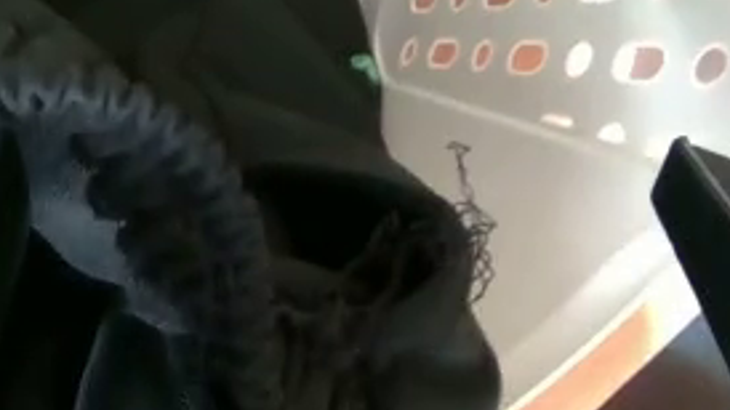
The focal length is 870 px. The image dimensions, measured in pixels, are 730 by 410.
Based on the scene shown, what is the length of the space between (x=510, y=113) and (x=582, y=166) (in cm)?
6.2

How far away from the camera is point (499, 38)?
1.404ft

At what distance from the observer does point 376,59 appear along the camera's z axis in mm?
508

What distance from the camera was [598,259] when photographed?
1.037 ft

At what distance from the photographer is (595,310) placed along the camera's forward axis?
300mm

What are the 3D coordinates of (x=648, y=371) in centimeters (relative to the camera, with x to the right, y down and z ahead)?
(21.5, 12.7, 67.9)

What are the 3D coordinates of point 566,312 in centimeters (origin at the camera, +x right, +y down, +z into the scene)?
(6.9, 3.7, 30.6)

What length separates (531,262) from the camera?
33.4 centimetres

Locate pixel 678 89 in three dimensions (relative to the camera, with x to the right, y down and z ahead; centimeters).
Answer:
(11.6, -4.3, 33.3)

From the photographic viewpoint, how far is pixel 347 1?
0.500 meters

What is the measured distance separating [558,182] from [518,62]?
81mm

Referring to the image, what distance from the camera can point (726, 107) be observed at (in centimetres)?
31.4

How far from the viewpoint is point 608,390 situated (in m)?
0.677

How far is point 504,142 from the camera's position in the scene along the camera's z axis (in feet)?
1.296
